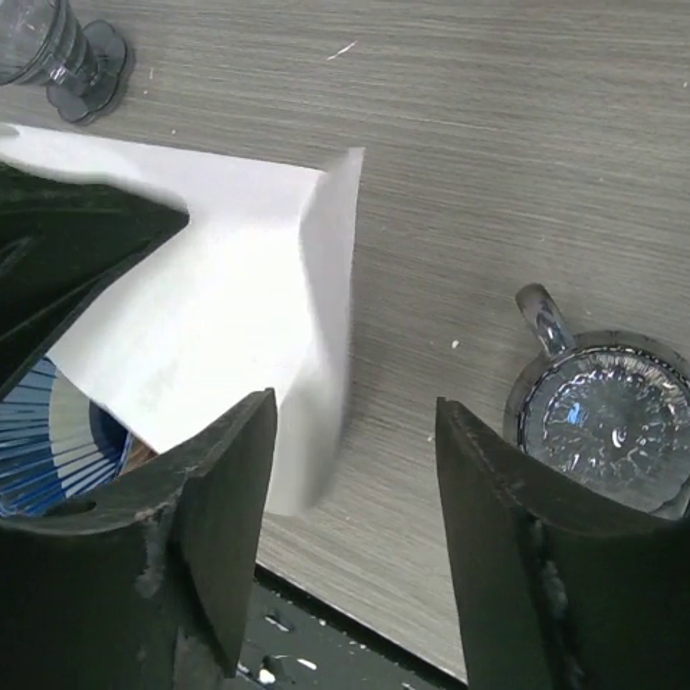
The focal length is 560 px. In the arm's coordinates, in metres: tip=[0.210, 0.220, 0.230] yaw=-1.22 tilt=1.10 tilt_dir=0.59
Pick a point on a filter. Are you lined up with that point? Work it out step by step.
Filter: at (49, 446)
Where the gripper would land if lowered vertically: (502, 430)
Gap right in the image ≈ -0.180 m
Gap up in the image ≈ -0.012 m
Image right, in the arm's axes = (cos(yaw), sin(yaw)) = (cos(-1.22), sin(-1.22)) = (0.344, -0.939)
Image up, in the arm's axes = (-sin(yaw), cos(yaw)) = (0.939, 0.344)
Move = gap right · image right + gap up · image up = -0.180 · (0.344, -0.939) + (-0.012) · (0.939, 0.344) = (-0.073, 0.165) m
New position = tip + move = (0.210, 0.220) + (-0.073, 0.165) = (0.137, 0.385) m
Length of the move = √((-0.073)² + 0.165²) = 0.180 m
Lined up (within 0.02 m)? 0.180 ≥ 0.02, so no
